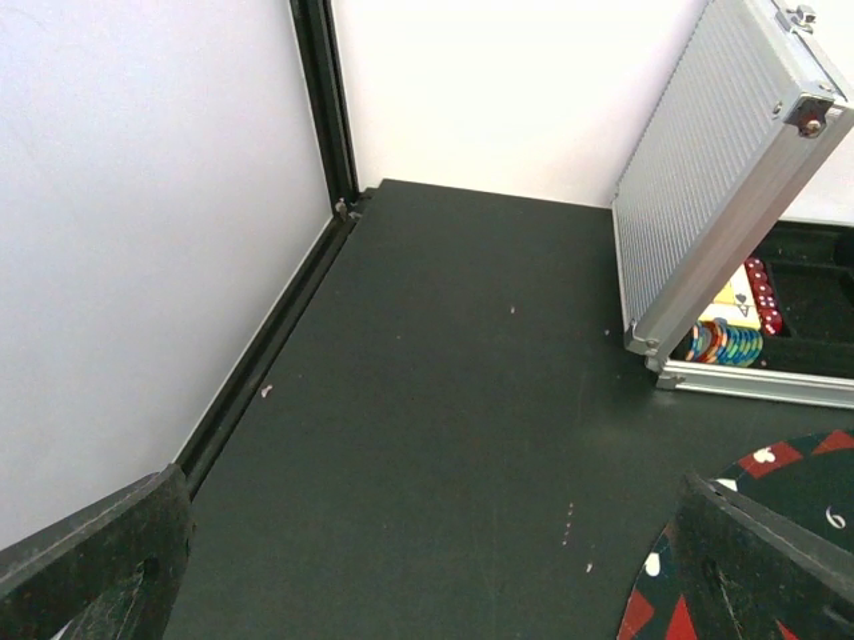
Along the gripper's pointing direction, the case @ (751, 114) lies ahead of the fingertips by 24.0 cm.
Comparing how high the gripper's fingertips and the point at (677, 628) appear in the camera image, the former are higher.
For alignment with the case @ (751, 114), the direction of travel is right.
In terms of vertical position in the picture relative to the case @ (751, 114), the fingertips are further down.
